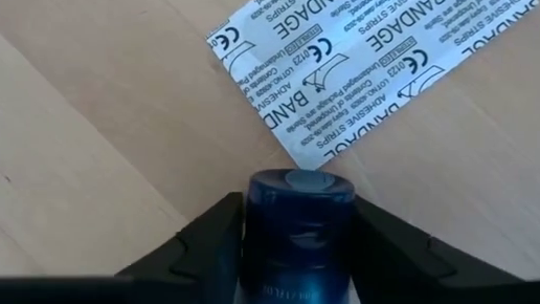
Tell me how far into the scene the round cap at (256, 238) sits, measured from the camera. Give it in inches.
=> around 3.5 in
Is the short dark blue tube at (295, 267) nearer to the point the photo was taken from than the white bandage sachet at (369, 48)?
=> yes
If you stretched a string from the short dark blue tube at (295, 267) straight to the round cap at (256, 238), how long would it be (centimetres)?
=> around 1.2 cm
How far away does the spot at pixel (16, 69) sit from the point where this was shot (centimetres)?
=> around 11.2 cm
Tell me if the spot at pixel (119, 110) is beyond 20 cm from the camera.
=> no
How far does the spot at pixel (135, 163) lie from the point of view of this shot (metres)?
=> around 0.112 m
